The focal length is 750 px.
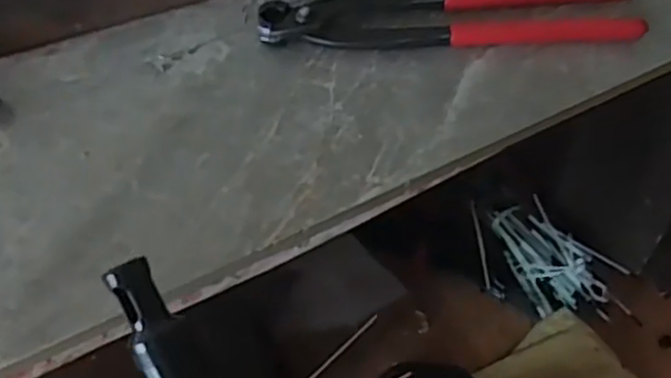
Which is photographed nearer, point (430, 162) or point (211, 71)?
point (430, 162)

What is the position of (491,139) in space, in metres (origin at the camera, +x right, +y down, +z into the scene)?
(0.077, -0.025, 0.365)

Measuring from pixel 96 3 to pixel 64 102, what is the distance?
2.44 inches

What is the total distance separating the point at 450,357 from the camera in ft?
3.706

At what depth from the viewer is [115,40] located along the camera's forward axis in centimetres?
42.6

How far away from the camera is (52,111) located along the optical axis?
404mm

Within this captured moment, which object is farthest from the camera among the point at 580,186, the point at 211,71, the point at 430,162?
the point at 580,186

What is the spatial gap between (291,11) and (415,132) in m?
0.099

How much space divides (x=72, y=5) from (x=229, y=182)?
14.8cm

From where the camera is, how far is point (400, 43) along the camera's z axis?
1.313 feet

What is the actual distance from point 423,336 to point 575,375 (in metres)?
0.233

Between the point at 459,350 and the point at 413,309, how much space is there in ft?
0.306

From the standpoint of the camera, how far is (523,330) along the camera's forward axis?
3.620 ft

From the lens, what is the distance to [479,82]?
0.384m

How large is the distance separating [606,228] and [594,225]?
0.023 m

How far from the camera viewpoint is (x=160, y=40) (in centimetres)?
42.1

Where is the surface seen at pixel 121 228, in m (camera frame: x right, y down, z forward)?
(-0.100, 0.019, 0.360)

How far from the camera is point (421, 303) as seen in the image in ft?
3.781

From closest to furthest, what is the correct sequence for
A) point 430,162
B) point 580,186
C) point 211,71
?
point 430,162 → point 211,71 → point 580,186

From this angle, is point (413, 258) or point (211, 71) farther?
point (413, 258)

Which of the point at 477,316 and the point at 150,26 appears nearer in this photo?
the point at 150,26

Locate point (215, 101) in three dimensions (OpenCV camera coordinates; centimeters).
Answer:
(-6.2, -4.5, 39.3)

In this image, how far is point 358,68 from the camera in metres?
0.397
